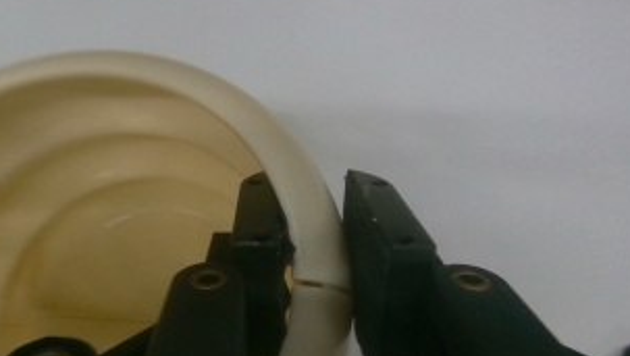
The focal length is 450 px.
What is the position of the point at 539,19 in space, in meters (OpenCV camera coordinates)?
(0.114, -0.081, 0.244)

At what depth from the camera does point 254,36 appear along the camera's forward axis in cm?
21.7

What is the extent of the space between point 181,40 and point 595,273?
0.678 ft

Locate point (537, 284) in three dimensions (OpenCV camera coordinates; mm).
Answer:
(89, 43, 191)

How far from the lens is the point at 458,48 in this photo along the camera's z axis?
23.0cm

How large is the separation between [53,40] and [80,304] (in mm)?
129

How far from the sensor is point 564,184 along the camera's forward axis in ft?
0.688

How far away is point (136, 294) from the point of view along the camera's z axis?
15.7 centimetres

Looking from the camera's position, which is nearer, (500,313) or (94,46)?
(500,313)

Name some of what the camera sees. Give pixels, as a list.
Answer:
- cup [36, 248]

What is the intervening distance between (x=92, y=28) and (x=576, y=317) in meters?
0.245

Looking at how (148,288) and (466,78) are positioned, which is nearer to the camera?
(148,288)

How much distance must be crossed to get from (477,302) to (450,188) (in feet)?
0.459

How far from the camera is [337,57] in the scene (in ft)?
0.719

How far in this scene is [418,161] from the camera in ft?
0.670

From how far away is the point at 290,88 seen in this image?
20.9cm

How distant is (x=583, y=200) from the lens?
208 millimetres

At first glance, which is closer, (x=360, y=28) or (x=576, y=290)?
(x=576, y=290)
